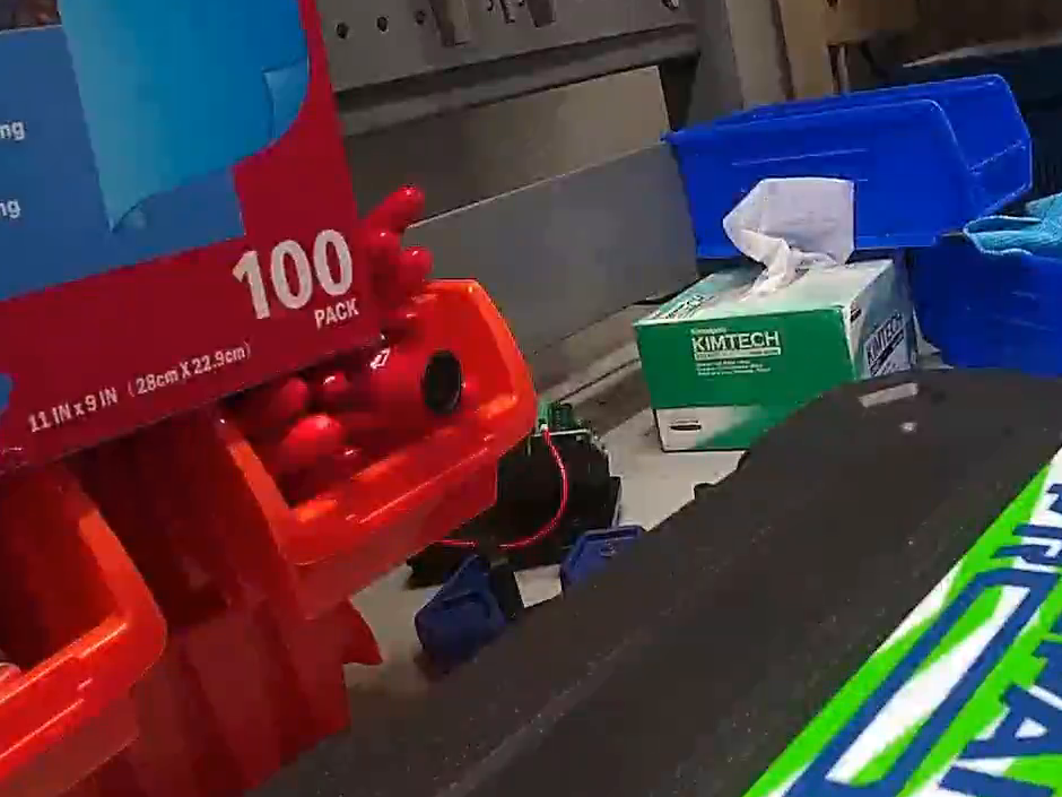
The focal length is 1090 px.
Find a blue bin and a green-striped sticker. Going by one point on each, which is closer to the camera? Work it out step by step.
Blue bin: pixel (938, 157), depth ≈ 55.6 cm
Green-striped sticker: pixel (1008, 695), depth ≈ 15.4 cm
Comparison: 15.4 < 55.6
Closer to the camera: green-striped sticker
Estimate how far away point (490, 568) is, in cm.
47.3
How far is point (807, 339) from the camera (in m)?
0.55
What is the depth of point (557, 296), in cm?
58.2
